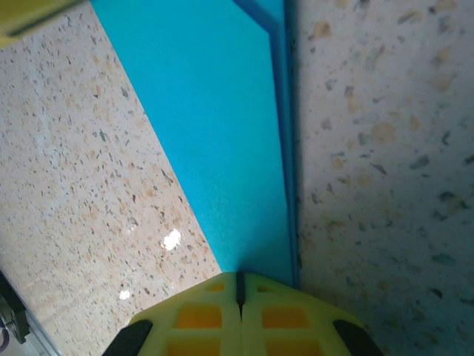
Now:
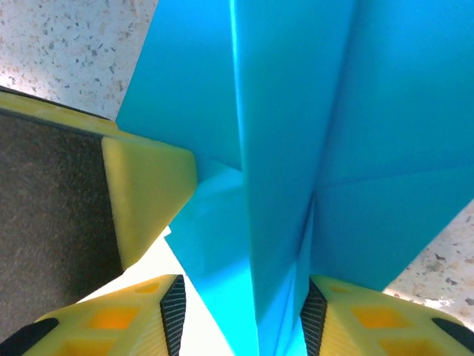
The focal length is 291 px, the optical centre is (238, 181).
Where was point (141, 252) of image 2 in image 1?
moved
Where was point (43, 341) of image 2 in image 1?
on the gripper
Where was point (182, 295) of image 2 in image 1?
on the gripper
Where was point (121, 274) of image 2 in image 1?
moved
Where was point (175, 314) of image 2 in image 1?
on the gripper
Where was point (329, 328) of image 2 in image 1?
on the gripper
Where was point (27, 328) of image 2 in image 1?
on the gripper
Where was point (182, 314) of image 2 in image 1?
on the gripper
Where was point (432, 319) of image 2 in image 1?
on the gripper
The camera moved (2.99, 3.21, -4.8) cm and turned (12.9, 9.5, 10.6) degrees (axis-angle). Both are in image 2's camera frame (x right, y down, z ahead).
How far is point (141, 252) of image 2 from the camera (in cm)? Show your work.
In image 1: it moved, so can't triangulate
Estimated depth ≈ 7.8 cm
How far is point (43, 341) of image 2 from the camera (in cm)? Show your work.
In image 1: it moves with the camera, so can't triangulate
Estimated depth ≈ 5.6 cm
